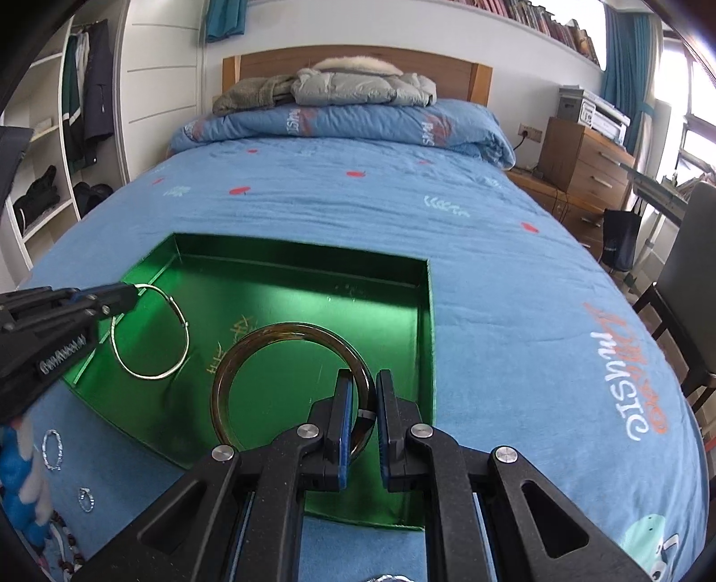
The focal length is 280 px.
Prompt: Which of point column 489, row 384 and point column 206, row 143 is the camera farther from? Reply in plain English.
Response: Point column 206, row 143 is deeper.

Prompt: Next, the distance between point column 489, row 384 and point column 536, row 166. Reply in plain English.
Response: Roughly 184.6 cm.

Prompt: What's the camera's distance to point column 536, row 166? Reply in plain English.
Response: Close to 138.2 cm.

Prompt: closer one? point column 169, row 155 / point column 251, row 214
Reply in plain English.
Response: Point column 251, row 214, I think.

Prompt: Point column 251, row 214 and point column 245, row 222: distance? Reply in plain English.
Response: roughly 2.9 cm

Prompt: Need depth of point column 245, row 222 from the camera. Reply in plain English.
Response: Depth: 35.8 cm.

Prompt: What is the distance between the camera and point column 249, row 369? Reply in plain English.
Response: It's about 18.5 cm away.

